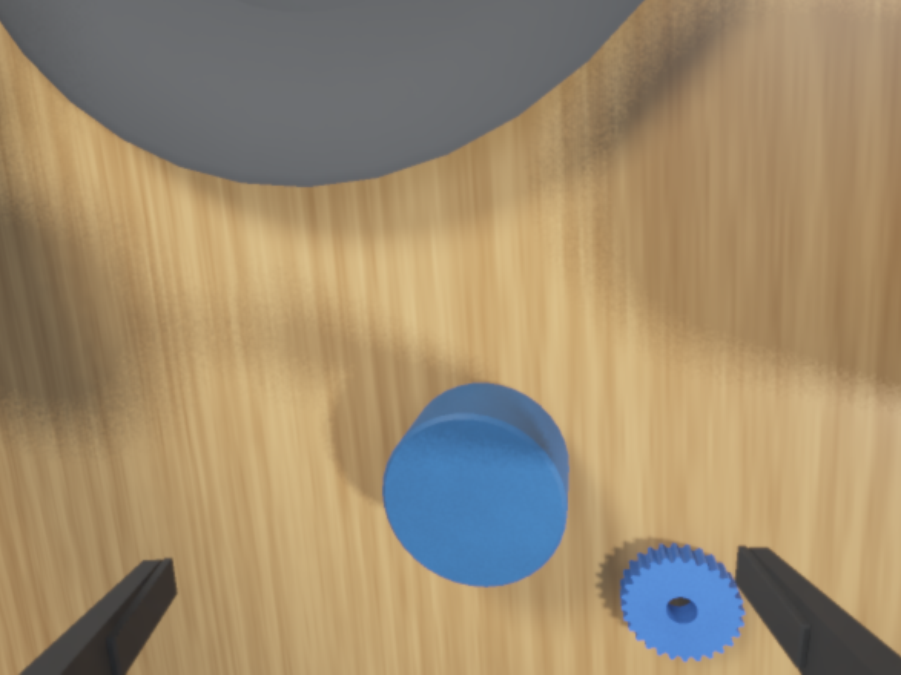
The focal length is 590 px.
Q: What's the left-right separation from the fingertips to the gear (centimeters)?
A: Right by 6.7 cm.
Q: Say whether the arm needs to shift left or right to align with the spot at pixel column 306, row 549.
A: Left.
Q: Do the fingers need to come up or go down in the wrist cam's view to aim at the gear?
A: Down.
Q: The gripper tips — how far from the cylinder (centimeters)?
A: About 4.3 cm.
